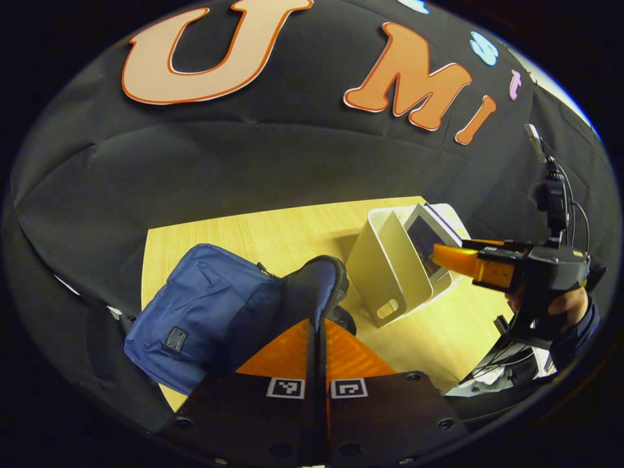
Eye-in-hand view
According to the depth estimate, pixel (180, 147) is 331 millimetres from the camera.
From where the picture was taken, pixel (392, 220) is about 473 millimetres away.
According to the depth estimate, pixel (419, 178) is 742 millimetres from the camera.
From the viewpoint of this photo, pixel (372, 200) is 782 millimetres away.
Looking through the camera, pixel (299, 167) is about 512 millimetres away.
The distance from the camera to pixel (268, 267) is 521 millimetres.
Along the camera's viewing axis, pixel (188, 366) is 231 millimetres out.
